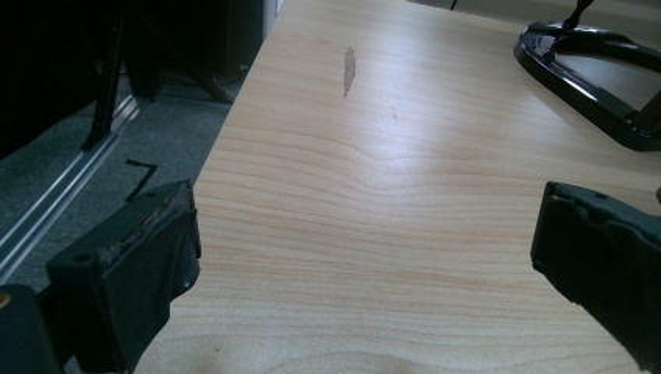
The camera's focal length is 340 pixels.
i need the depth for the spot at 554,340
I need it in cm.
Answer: Around 13.2 cm.
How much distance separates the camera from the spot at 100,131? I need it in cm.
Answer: Around 116.0 cm.
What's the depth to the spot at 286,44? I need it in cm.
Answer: Around 29.0 cm.
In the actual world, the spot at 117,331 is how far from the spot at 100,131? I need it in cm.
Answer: Around 135.6 cm.
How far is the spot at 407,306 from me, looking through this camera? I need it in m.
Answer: Around 0.133 m.
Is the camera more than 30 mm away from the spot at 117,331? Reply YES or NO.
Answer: YES.
